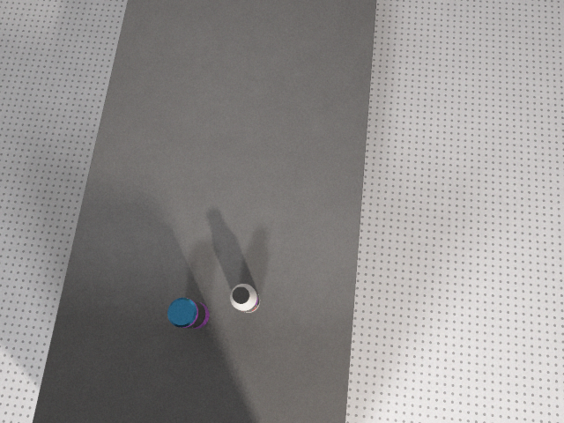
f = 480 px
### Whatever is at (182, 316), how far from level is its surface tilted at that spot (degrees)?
approx. 0 deg

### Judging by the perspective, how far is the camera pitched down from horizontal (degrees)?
approx. 75 deg

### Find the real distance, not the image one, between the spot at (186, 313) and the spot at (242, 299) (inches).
approx. 4.1 in

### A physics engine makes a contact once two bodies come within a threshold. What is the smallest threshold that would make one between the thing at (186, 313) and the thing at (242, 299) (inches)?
approx. 2.3 in

